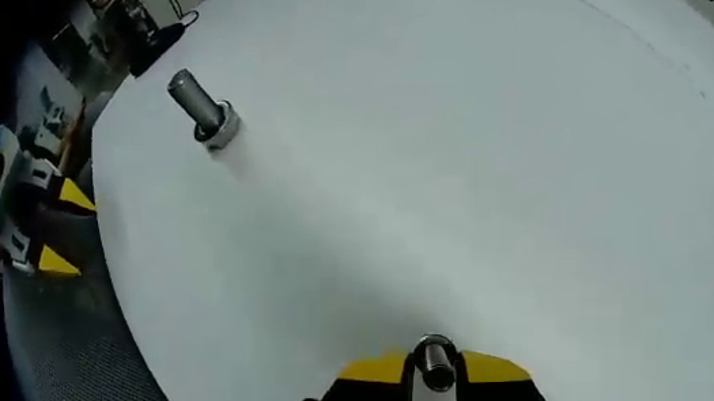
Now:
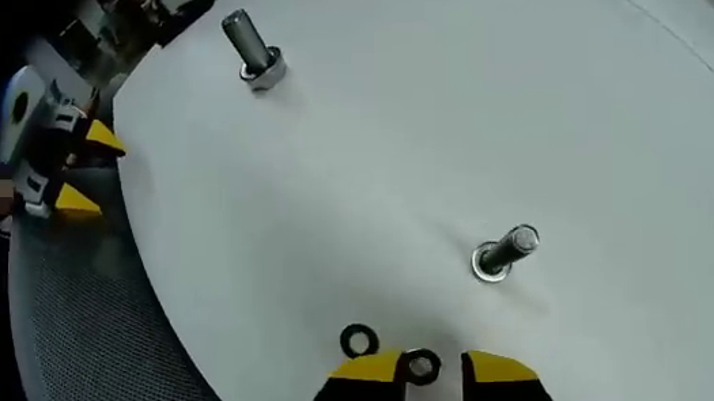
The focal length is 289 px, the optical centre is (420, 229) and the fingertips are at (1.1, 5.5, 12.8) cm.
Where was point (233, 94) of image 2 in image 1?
[189, 152]
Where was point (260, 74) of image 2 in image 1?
[212, 134]
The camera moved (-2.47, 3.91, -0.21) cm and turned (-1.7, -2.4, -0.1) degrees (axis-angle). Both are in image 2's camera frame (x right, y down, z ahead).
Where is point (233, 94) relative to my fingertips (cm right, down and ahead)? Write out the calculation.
Match in image 1: (189, 152)
Lens distortion: too large to triangulate
Depth by eye ≈ 18.2 cm
Right of the camera ≈ -15.5 cm
Down from the camera ≈ -11.2 cm
From the fingertips = (right, down, depth) - fingertips = (-15.5, -11.2, 18.2) - (1.1, 5.5, 12.8) = (-16.6, -16.7, 5.4) cm
Would closing now pinch that exact spot? no
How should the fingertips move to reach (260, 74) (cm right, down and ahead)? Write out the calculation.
Match in image 1: (212, 134)
Lens distortion: too large to triangulate
Depth by eye ≈ 16.3 cm
Right of the camera ≈ -11.6 cm
Down from the camera ≈ -11.3 cm
From the fingertips = (right, down, depth) - fingertips = (-11.6, -11.3, 16.3) - (1.1, 5.5, 12.8) = (-12.7, -16.8, 3.5) cm
Would closing now pinch that exact spot? no
